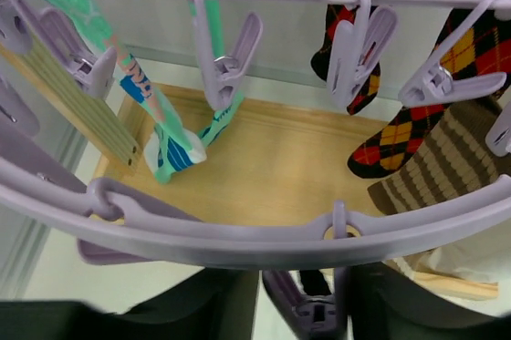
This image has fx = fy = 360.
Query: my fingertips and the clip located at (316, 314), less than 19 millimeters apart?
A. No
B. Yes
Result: A
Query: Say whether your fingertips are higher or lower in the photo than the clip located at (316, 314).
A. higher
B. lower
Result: A
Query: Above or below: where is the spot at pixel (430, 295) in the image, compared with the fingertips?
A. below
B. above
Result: A
